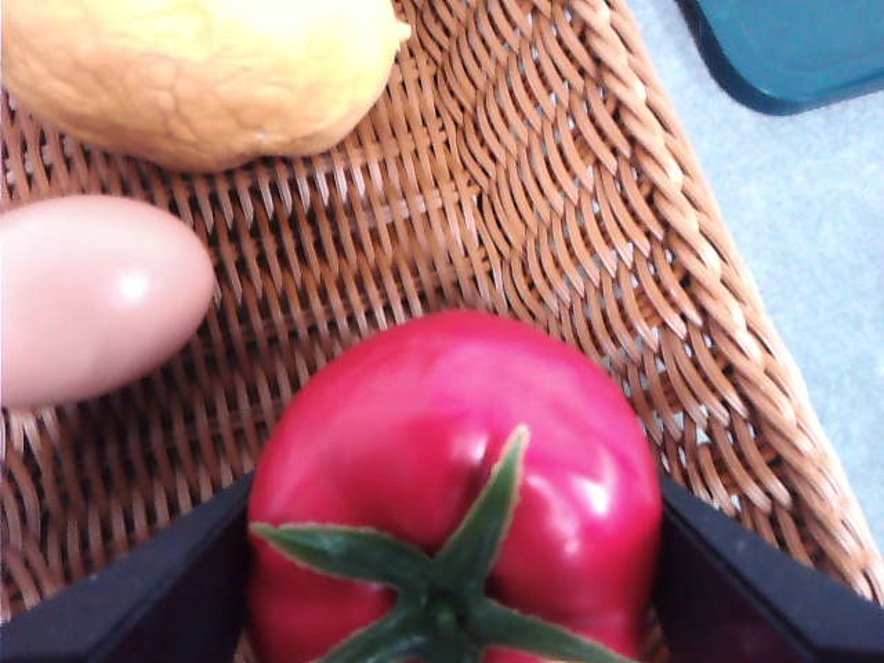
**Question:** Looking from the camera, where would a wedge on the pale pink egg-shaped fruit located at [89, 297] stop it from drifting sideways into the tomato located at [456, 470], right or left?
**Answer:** right

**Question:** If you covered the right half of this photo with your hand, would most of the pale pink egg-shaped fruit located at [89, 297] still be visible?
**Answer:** yes

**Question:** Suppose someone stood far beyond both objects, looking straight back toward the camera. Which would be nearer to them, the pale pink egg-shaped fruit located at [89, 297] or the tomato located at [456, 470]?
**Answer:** the pale pink egg-shaped fruit

